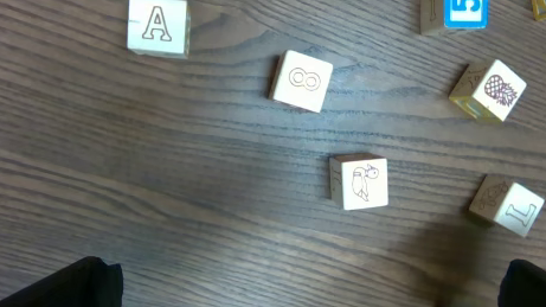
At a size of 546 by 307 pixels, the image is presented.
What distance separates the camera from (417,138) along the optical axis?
0.270m

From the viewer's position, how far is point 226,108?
0.825ft

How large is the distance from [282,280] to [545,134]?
9.01 inches

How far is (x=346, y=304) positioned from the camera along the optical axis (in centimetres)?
27.8

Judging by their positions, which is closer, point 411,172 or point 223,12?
point 223,12

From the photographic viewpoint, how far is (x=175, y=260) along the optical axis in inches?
10.18

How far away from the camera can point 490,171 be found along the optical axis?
0.920ft

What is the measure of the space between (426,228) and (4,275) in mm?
281

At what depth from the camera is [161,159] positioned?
0.820ft

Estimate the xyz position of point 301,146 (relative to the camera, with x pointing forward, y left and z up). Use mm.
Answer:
(260, -20, 5)

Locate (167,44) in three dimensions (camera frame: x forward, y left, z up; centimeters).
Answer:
(21.4, 5.8, 6.0)

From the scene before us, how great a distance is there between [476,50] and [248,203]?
197mm

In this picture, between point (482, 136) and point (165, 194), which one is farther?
point (482, 136)

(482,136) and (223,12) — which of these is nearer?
(223,12)

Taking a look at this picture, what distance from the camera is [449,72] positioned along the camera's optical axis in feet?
0.877

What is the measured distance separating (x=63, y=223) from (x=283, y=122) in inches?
5.97

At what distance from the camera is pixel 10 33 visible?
0.232 metres

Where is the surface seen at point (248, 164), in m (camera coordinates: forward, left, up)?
(0.257, 0.016, -0.007)

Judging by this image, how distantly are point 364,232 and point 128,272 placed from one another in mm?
160

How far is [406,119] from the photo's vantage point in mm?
267

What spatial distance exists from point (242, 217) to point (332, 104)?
0.318 feet
